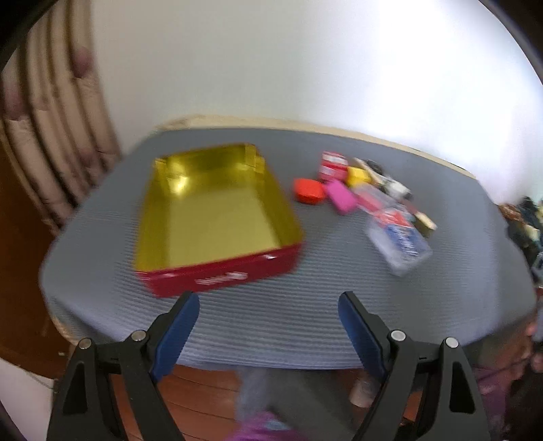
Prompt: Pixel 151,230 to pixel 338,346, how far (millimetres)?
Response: 300

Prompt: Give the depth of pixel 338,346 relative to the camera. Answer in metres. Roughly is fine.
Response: 0.22

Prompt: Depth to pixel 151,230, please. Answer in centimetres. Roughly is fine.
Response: 27

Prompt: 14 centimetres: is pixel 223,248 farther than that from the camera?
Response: yep

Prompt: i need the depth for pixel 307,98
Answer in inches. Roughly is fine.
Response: 19

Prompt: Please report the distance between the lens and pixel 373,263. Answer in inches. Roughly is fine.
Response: 12

